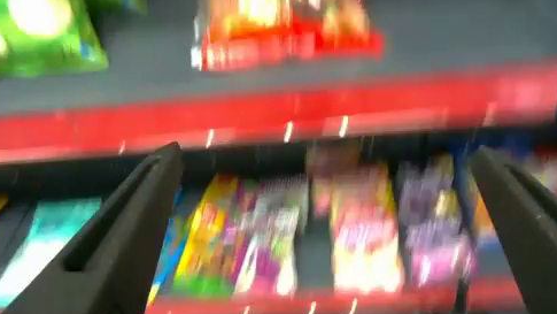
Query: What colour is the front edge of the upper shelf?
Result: Red
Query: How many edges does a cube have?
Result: A cube has twelve edges.
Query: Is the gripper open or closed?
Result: The gripper is open, with its two fingers spread wide apart.
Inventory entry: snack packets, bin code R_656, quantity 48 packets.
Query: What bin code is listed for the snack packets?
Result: The bin code listed for the snack packets is R_656.
Query: What's the depth to the green bag seen at (15, 24)? Report lengths in mm. Format: JSON
Result: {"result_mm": 376}
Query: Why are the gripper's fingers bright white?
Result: They aren't white; they're dark, nearly black.
Query: What is the distance between point (280, 152) and point (334, 52), measured point to point? Report lengths in mm. Format: JSON
Result: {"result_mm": 428}
